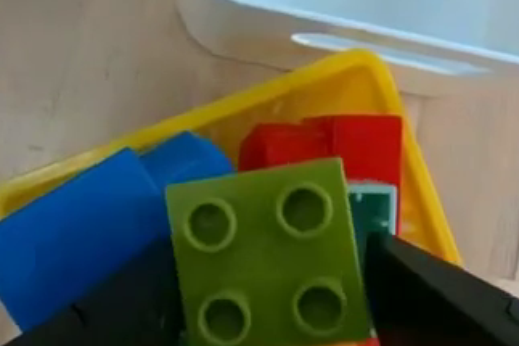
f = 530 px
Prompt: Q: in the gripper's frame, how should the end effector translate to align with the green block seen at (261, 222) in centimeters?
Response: left by 0.6 centimeters, up by 1.7 centimeters

